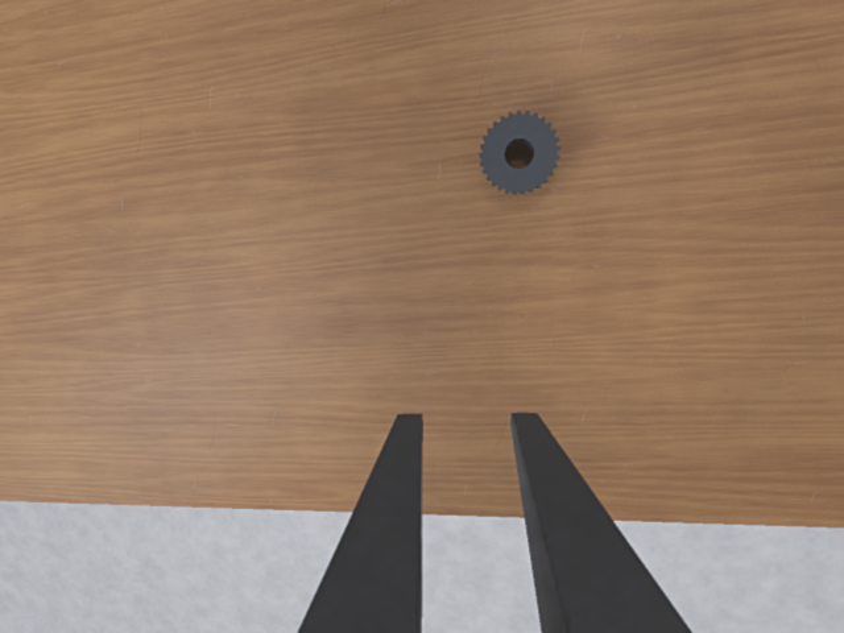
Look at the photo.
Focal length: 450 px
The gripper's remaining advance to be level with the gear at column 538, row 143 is 9.2 centimetres.
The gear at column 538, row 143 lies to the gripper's right.
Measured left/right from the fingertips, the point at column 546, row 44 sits 3.5 centimetres to the right.
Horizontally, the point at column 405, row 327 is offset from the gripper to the left.
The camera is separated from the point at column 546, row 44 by 17.7 centimetres.
